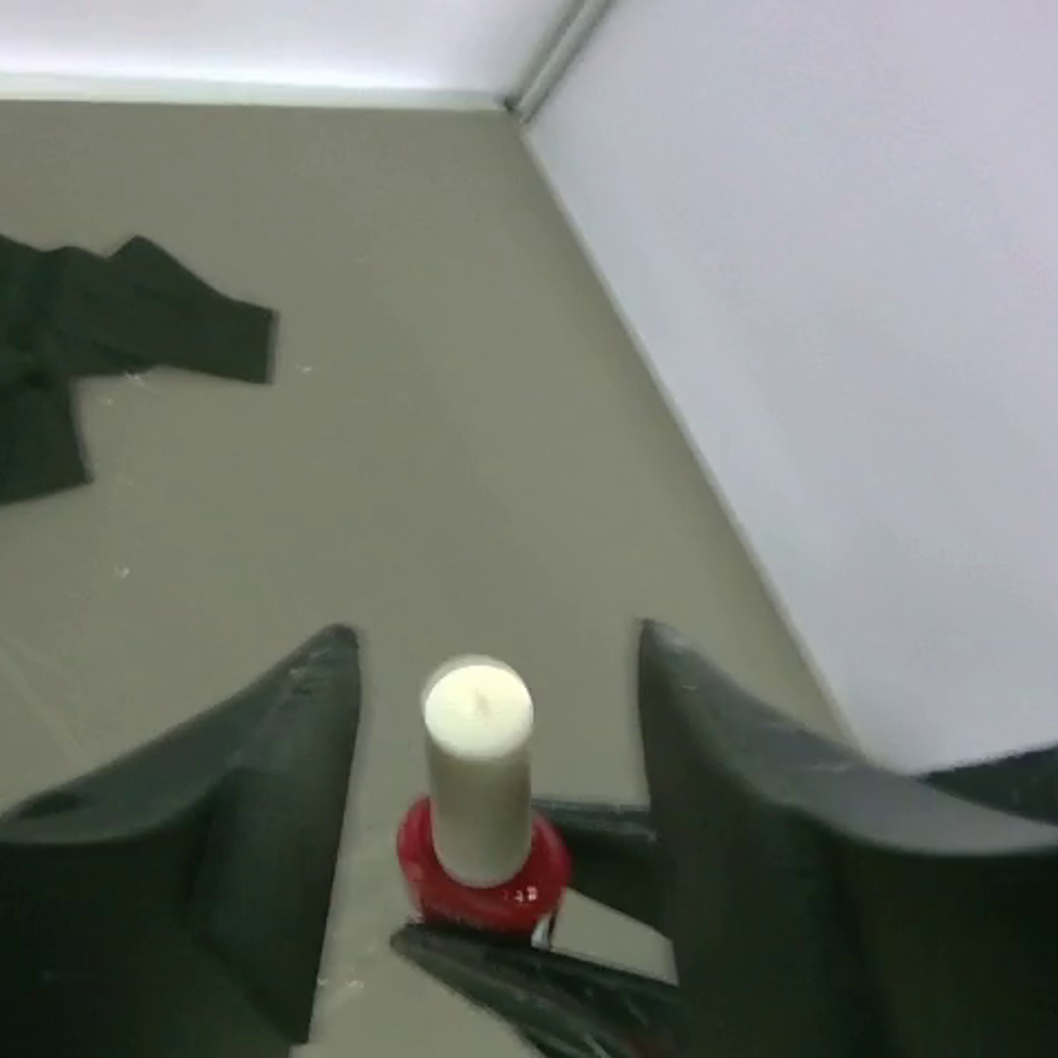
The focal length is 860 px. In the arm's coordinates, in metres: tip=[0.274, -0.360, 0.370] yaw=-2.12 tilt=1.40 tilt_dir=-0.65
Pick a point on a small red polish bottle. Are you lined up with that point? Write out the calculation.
Small red polish bottle: pixel (486, 865)
Spot straight below the gripper: (146, 870)
Error right in the image ~ 0.002 m
Error up in the image ~ -0.035 m
Image right, in the arm's axes = (cos(yaw), sin(yaw)) = (cos(-2.12), sin(-2.12)) = (-0.522, -0.853)
Image up, in the arm's axes = (-sin(yaw), cos(yaw)) = (0.853, -0.522)
Move = error right * image right + error up * image up = 0.002 * (-0.522, -0.853) + (-0.035) * (0.853, -0.522) = (-0.031, 0.017) m
Goal = tip + move = (0.274, -0.360) + (-0.031, 0.017) = (0.243, -0.343) m
Length of the move = sqrt((-0.031)**2 + 0.017**2) = 0.035 m
Lined up (within 0.02 m)? 0.035 >= 0.02, so no
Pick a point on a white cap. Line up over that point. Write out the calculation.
White cap: pixel (474, 695)
Spot straight below the gripper: (146, 870)
Error right in the image ~ -0.016 m, after correcting for the viewing angle (in raw pixels, the point is right of the landing spot)
Error up in the image ~ -0.018 m, after correcting for the viewing angle (in raw pixels, the point is above the landing spot)
Image right, in the arm's axes = (cos(yaw), sin(yaw)) = (cos(-2.12), sin(-2.12)) = (-0.522, -0.853)
Image up, in the arm's axes = (-sin(yaw), cos(yaw)) = (0.853, -0.522)
Move = error right * image right + error up * image up = -0.016 * (-0.522, -0.853) + (-0.018) * (0.853, -0.522) = (-0.007, 0.023) m
Goal = tip + move = (0.274, -0.360) + (-0.007, 0.023) = (0.267, -0.337) m
Length of the move = sqrt((-0.007)**2 + 0.023**2) = 0.024 m
Lined up to begin with (within 0.02 m)? 0.024 >= 0.02, so no
